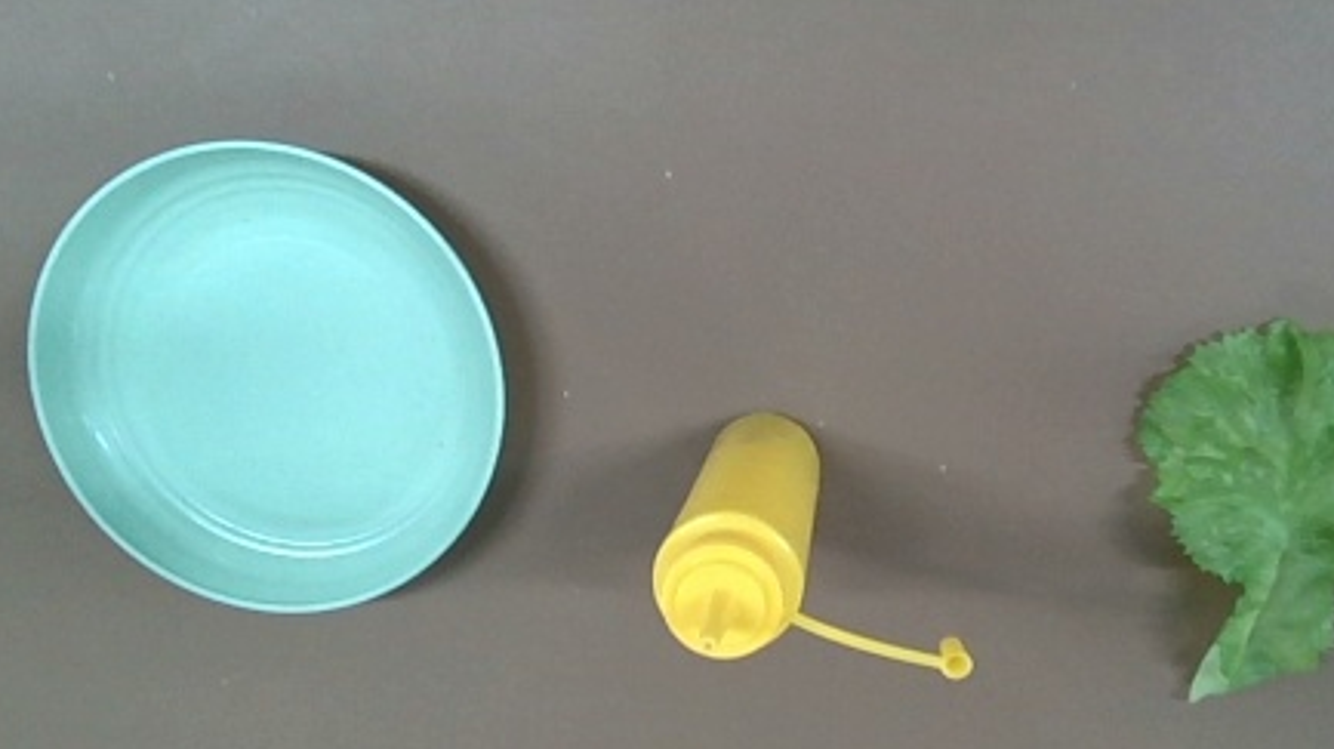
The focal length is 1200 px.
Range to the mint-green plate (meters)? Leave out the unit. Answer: 0.503
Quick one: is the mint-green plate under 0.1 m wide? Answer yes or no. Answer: No
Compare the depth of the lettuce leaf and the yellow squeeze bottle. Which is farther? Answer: lettuce leaf
